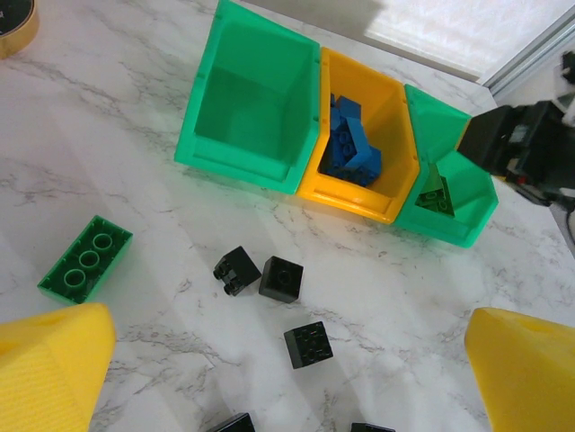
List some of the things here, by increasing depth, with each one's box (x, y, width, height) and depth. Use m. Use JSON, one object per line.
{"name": "green toy brick", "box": [38, 215, 95, 90], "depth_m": 0.252}
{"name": "black toy brick", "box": [213, 246, 48, 50], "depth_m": 0.288}
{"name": "black toy brick", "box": [284, 321, 49, 48], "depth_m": 0.296}
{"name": "black toy brick", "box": [259, 256, 45, 47], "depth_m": 0.311}
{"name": "blue toy brick", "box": [345, 117, 27, 53], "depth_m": 0.373}
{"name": "blue toy brick", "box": [333, 127, 24, 39], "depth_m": 0.391}
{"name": "blue toy brick", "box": [321, 138, 24, 38], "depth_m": 0.395}
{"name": "blue toy brick", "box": [364, 147, 18, 35], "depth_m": 0.412}
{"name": "green plastic bin", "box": [175, 0, 145, 194], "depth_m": 0.414}
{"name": "blue toy brick", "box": [349, 166, 19, 21], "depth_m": 0.415}
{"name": "blue toy brick", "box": [330, 107, 11, 25], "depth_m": 0.420}
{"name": "blue toy brick", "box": [336, 96, 25, 25], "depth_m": 0.445}
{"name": "yellow plastic bin", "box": [296, 48, 124, 176], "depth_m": 0.450}
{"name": "green toy brick", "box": [420, 164, 23, 31], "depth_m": 0.453}
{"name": "green plastic bin", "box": [394, 85, 104, 163], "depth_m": 0.485}

